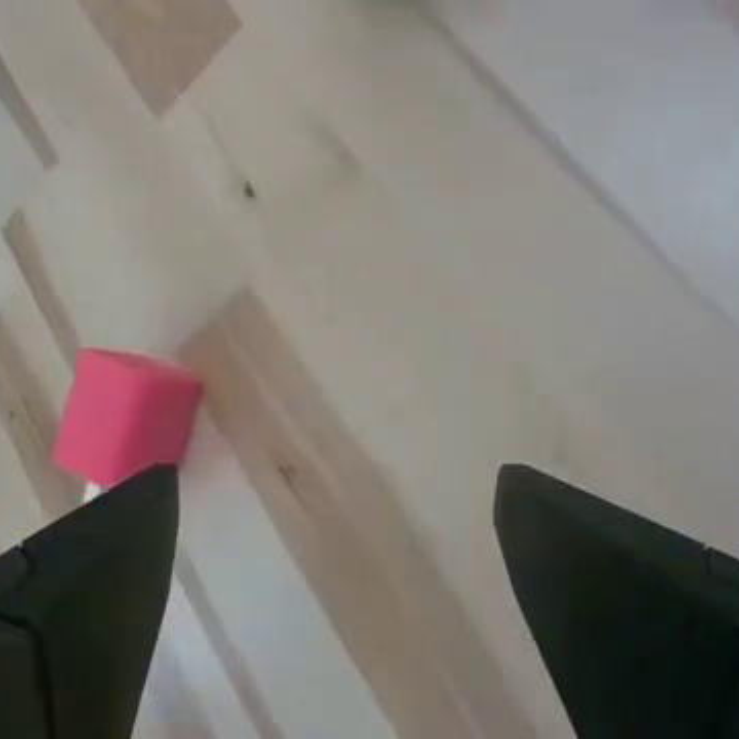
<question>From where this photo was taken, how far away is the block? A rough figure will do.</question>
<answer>0.21 meters</answer>
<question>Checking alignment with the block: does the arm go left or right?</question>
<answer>left</answer>
